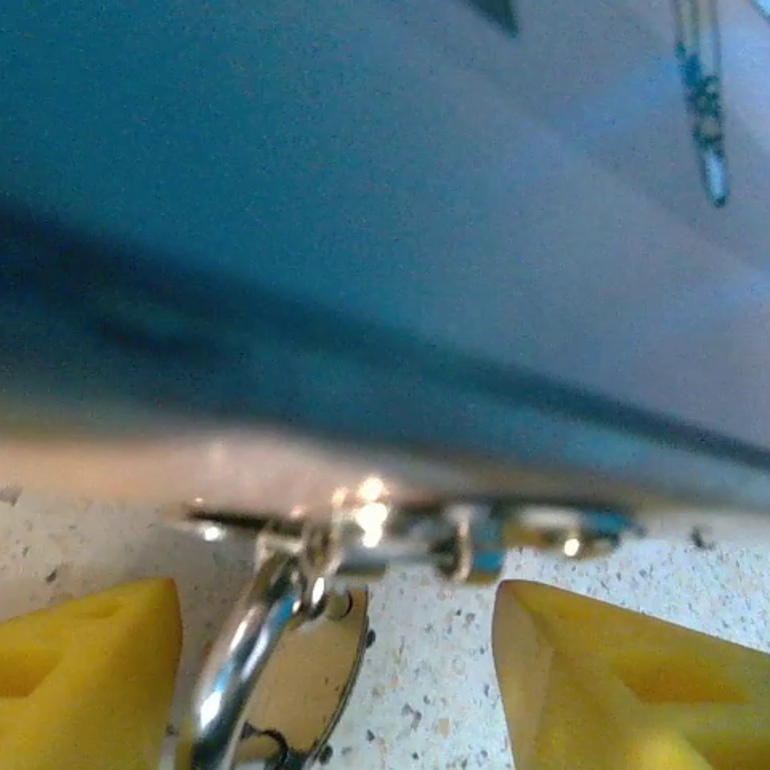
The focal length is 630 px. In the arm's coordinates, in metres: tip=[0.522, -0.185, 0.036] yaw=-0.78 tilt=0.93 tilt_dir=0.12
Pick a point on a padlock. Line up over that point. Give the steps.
Padlock: at (294, 680)
Where the gripper would land: (257, 599)
Error right in the image ≈ 0.006 m
Error up in the image ≈ -0.013 m
Image right, in the arm's axes = (cos(yaw), sin(yaw)) = (cos(-0.78), sin(-0.78)) = (0.711, -0.703)
Image up, in the arm's axes = (-sin(yaw), cos(yaw)) = (0.703, 0.711)
Move = error right × image right + error up × image up = 0.006 × (0.711, -0.703) + (-0.013) × (0.703, 0.711) = (-0.005, -0.013) m
Target = tip + move = (0.522, -0.185) + (-0.005, -0.013) = (0.517, -0.198) m
Length of the move = √((-0.005)² + (-0.013)²) = 0.014 m
Lined up before the move (within 0.02 m)? 0.014 < 0.02, so yes
